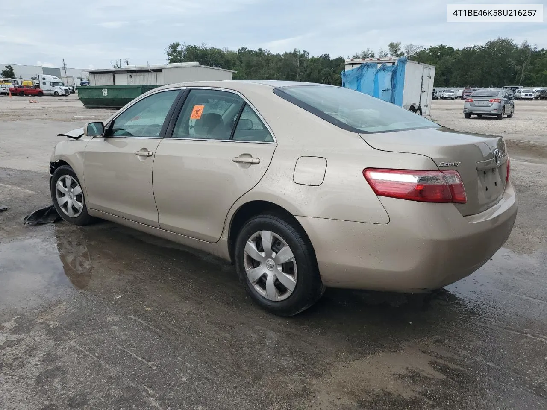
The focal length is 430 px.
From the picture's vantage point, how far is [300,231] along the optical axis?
112 inches

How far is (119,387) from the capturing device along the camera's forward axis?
94.0 inches

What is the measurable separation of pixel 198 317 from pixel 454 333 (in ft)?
5.86

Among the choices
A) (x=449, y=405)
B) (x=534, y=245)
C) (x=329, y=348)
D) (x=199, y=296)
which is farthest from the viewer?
(x=534, y=245)

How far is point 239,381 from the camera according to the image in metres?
2.44

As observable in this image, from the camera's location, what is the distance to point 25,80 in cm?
6178

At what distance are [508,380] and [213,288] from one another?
2.19 metres

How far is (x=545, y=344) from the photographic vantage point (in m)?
2.83

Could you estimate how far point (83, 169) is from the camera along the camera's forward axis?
454 cm

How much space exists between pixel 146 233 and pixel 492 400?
3.44 meters

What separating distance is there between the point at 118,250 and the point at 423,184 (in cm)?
318

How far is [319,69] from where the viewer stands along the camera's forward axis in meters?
66.8

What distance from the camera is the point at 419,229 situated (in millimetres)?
2424

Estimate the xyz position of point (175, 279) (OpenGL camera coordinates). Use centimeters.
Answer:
(-85, -65, -377)

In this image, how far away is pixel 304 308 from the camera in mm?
2975

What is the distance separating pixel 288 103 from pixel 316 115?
272 millimetres

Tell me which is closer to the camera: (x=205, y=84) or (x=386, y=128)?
(x=386, y=128)

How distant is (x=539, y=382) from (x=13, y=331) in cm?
329

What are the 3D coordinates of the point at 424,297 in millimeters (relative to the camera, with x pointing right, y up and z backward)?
(1218, -747, -3492)

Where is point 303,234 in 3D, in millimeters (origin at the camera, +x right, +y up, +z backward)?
(196, -193, -2828)

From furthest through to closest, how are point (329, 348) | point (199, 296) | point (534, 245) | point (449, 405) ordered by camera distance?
point (534, 245) → point (199, 296) → point (329, 348) → point (449, 405)

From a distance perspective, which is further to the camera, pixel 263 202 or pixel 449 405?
pixel 263 202

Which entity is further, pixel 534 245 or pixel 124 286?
pixel 534 245
